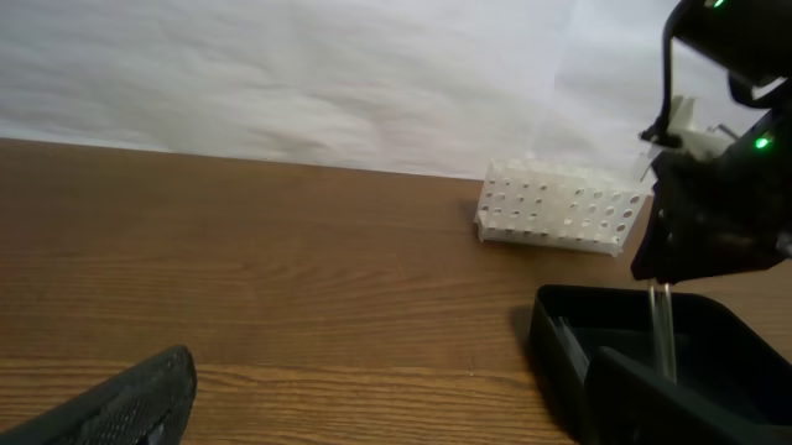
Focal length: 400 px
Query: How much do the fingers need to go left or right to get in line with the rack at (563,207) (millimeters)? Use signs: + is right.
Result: 199
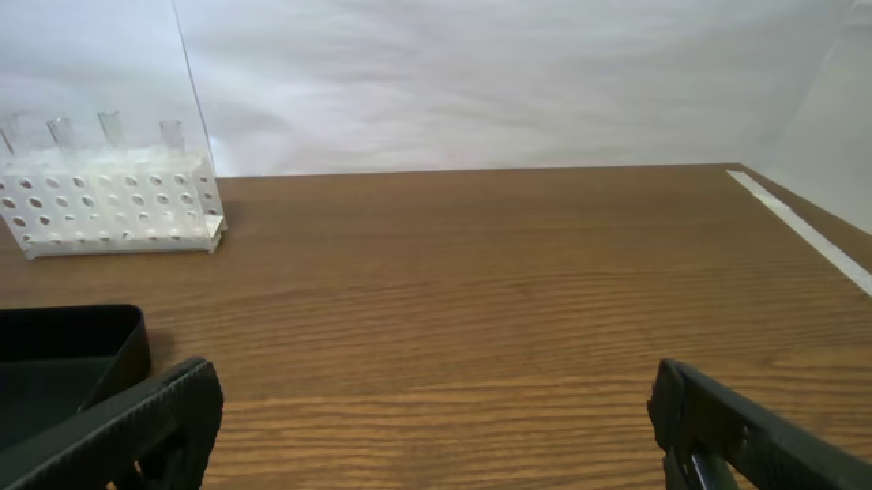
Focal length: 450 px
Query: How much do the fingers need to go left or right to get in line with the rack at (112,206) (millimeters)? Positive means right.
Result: -325
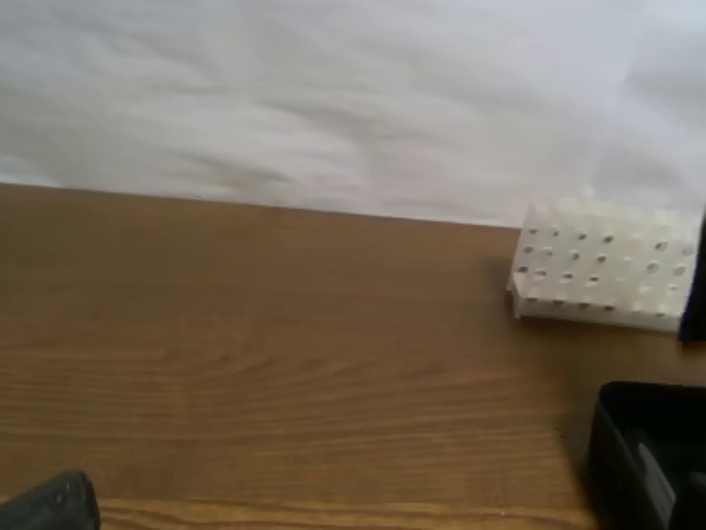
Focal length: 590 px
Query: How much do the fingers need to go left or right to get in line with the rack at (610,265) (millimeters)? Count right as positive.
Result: 176
